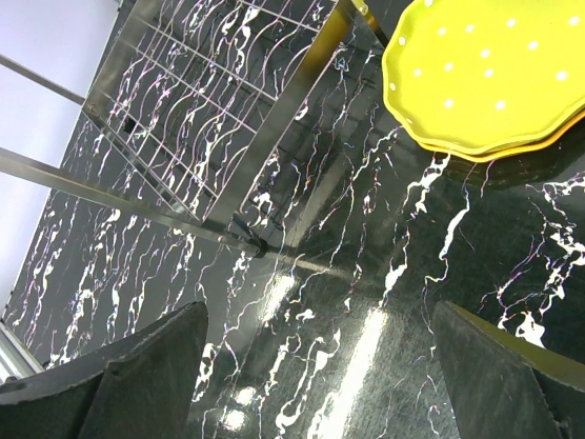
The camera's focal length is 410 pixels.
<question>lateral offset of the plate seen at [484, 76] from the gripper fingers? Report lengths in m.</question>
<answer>For the plate seen at [484, 76]: 0.139m to the right.</answer>
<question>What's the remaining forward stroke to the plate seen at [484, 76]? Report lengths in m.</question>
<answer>Approx. 0.258m.</answer>
